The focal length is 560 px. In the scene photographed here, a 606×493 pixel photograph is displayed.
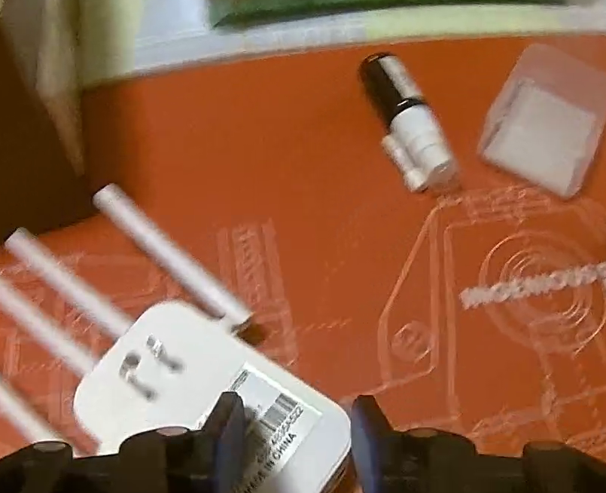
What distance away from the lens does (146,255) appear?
0.822ft

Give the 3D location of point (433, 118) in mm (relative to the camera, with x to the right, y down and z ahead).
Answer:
(65, -64, 271)

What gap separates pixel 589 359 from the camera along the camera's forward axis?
21.1 cm

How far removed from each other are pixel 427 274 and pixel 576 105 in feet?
0.52

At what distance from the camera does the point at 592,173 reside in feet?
0.89

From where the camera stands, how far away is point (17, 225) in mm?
251

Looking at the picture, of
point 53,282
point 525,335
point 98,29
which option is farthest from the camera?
point 98,29

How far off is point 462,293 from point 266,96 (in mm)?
159

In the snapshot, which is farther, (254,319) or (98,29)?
(98,29)

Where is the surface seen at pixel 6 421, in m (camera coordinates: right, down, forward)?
(-0.124, 0.072, 0.203)

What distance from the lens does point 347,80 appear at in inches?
12.49

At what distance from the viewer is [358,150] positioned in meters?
0.28

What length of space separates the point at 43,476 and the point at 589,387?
8.03 inches

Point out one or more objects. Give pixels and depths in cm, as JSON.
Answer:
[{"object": "orange printed mat", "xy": [301, 214], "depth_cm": 26.1}, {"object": "white Wi-Fi repeater", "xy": [195, 396], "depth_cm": 17.3}]

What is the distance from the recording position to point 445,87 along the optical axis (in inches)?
12.32

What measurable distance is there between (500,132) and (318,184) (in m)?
0.11

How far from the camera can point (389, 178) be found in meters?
0.27

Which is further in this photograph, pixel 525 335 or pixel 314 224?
pixel 314 224
